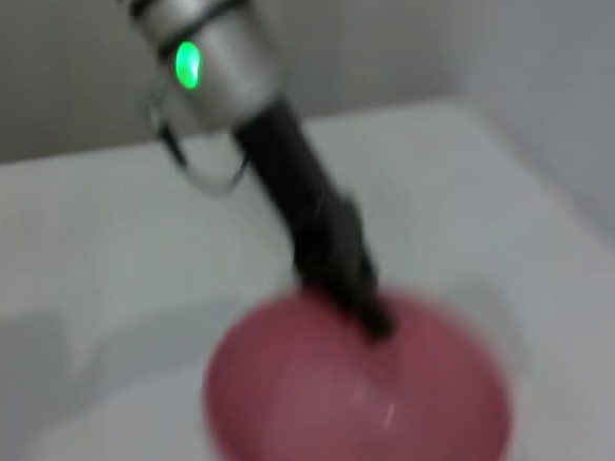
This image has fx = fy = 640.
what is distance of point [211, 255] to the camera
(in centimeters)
Its depth is about 52.5 cm.
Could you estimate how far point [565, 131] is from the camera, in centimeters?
I'd say 59.3 cm.
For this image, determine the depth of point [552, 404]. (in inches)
The depth is 15.8 in.
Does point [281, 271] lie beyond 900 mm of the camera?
No
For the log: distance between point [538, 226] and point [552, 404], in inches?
~7.3 in
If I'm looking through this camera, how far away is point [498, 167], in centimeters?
Approximately 61.6 cm.
